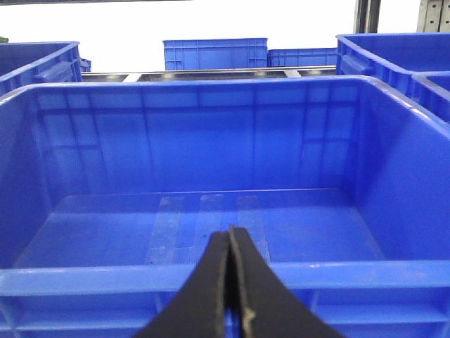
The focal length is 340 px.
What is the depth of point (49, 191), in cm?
44.1
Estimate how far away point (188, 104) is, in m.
0.415
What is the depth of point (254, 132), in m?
0.432
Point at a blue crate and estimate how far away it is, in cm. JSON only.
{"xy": [226, 53], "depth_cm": 123.5}
